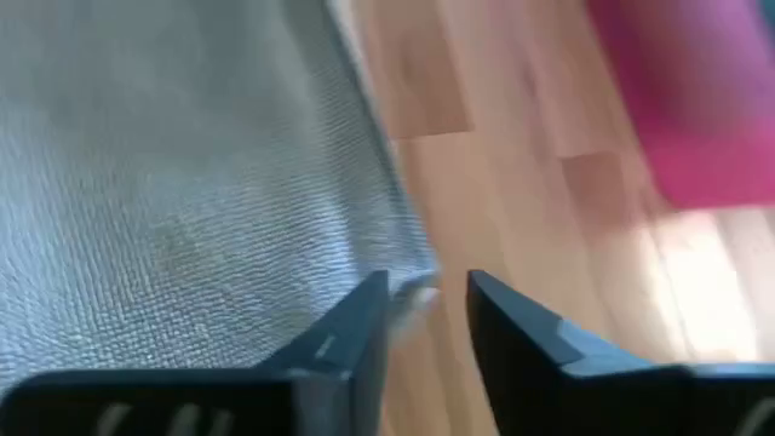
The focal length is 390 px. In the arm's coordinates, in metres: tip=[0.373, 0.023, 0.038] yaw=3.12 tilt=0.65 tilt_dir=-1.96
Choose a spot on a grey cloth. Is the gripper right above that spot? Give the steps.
Grey cloth: at (206, 210)
Where the gripper would land: (384, 294)
Gap right in the picture ≈ -0.068 m
Gap up in the picture ≈ 0.029 m
Picture right, in the arm's axes = (cos(yaw), sin(yaw)) = (cos(3.12), sin(3.12)) = (-1.000, 0.022)
Picture up, in the arm's axes = (-sin(yaw), cos(yaw)) = (-0.022, -1.000)
Move = gap right × picture right + gap up × picture up = -0.068 × (-1.000, 0.022) + 0.029 × (-0.022, -1.000) = (0.067, -0.030) m
New position = tip + move = (0.373, 0.023) + (0.067, -0.030) = (0.440, -0.007) m
Length of the move = √(0.067² + (-0.030)²) = 0.073 m
Lined up (within 0.02 m)? 0.073 ≥ 0.02, so no
